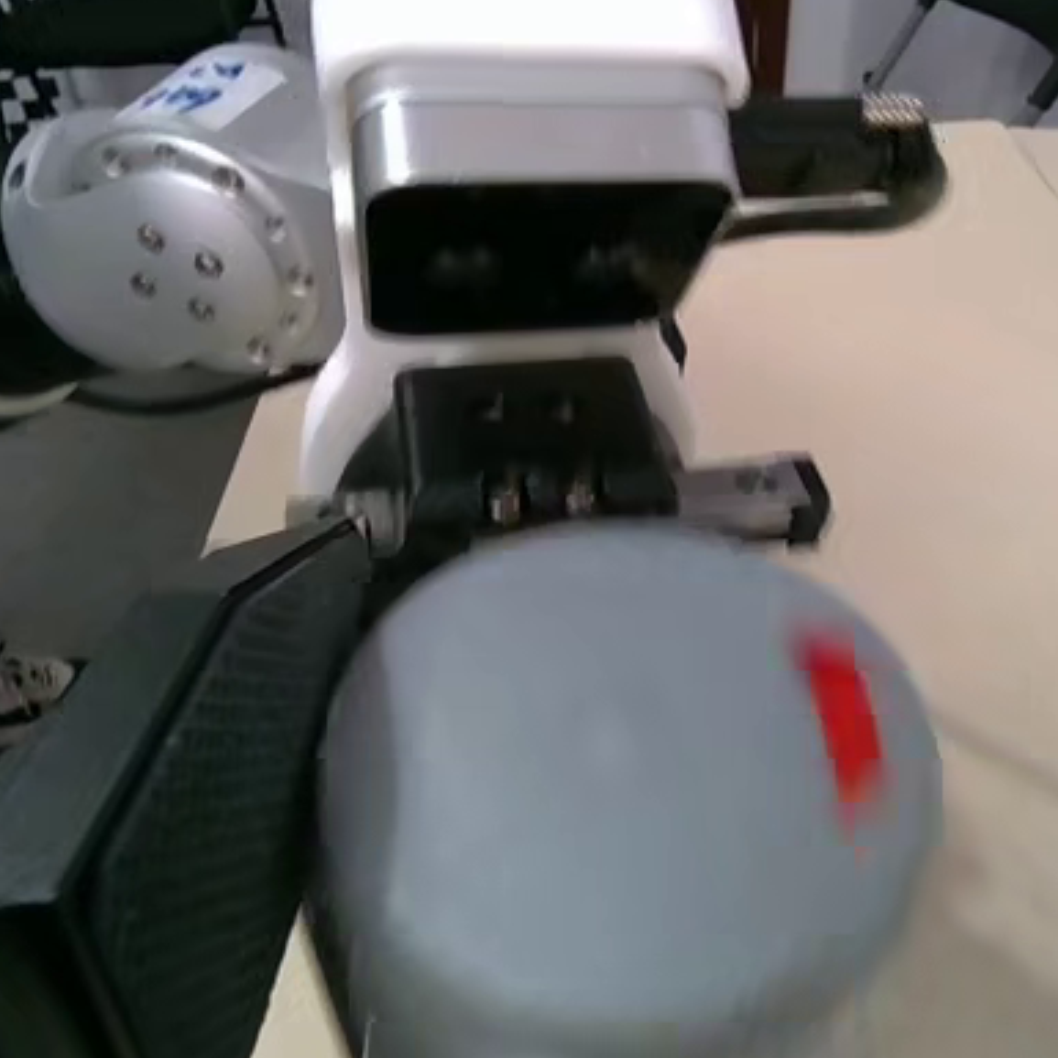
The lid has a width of 4.7 cm.
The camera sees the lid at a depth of 7.5 cm.
